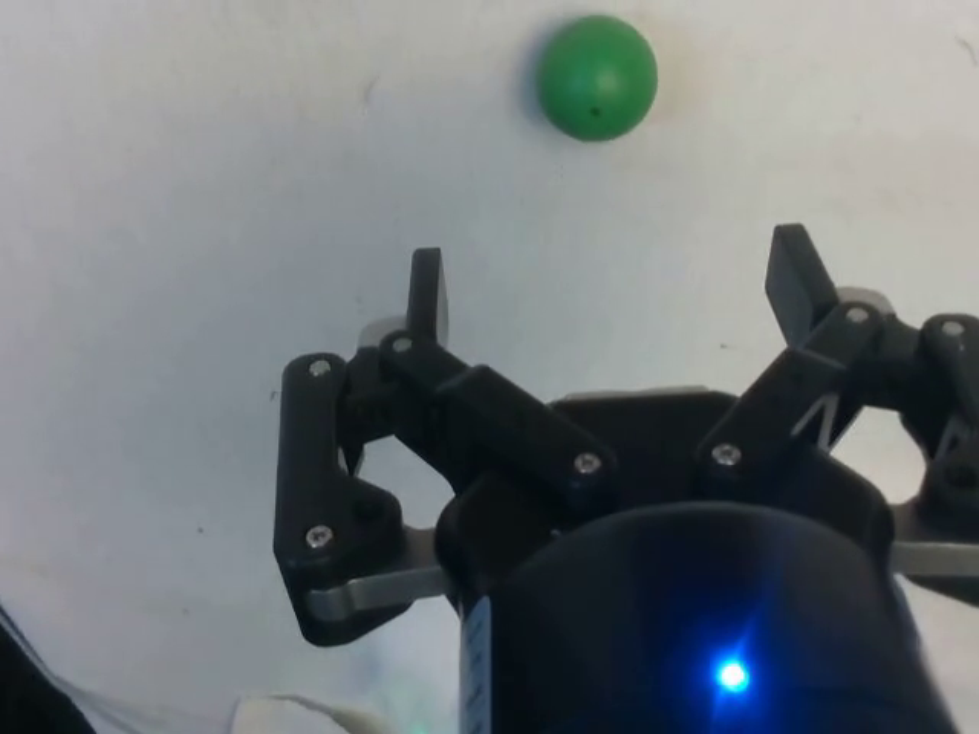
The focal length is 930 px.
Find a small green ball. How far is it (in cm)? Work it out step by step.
Position in the image: (597, 77)
Endpoints: (534, 78), (657, 78)
Size in pixels = 657 - 534 = 123 px
True size: about 4.4 cm
Distance from the camera = focal length * true size / size in pixels = 930 * 4.4 / 123 = 33.3 cm
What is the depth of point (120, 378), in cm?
47.8
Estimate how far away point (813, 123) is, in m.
0.38
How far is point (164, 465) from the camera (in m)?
0.52
